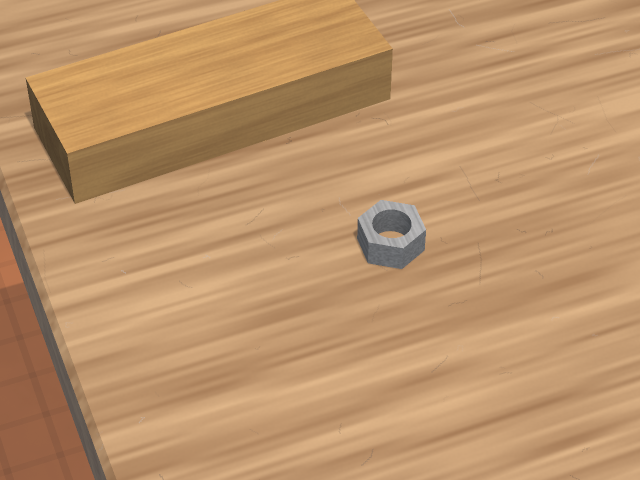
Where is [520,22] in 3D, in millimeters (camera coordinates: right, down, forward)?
(62, -67, 500)

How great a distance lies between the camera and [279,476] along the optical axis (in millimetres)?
386

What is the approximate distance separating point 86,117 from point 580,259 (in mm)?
139

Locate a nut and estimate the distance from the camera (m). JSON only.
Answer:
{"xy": [395, 222], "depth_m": 0.437}

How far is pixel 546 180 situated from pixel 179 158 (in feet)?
0.34

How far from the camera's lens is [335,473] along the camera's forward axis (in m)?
0.39

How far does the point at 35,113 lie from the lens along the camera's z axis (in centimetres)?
45.7

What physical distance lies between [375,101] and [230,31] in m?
0.05

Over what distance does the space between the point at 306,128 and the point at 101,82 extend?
0.06m

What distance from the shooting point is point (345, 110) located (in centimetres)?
47.0

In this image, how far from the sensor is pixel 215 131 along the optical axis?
1.483 ft

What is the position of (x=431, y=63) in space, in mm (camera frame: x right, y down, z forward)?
(33, -53, 487)

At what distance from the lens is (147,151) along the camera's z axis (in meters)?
0.45

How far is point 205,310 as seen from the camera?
421 millimetres

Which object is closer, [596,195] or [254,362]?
[254,362]

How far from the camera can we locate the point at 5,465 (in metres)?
1.53

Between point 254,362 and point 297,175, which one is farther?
point 297,175

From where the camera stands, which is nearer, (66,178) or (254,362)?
(254,362)
